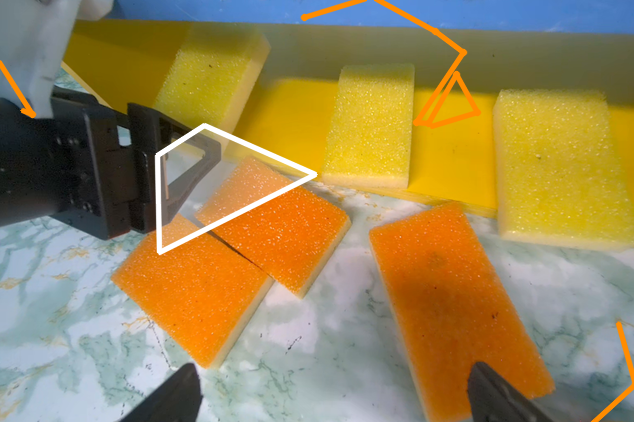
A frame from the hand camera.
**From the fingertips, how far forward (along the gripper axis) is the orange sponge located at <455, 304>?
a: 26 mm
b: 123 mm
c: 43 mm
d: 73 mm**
d

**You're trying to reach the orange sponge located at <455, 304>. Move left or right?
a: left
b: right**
b

